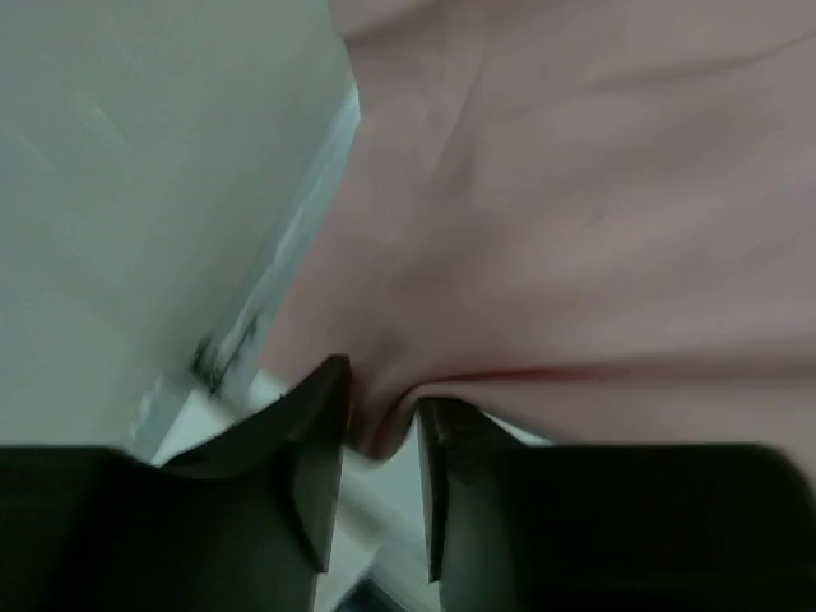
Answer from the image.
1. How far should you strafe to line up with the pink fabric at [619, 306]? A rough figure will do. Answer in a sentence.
Laterally, the pink fabric lies away from the gripper tips by 0.08 metres to the right.
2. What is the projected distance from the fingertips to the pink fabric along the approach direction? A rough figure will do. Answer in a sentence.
Projected onto the approach axis, the distance from the fingertips to the pink fabric comes to 0.03 metres.
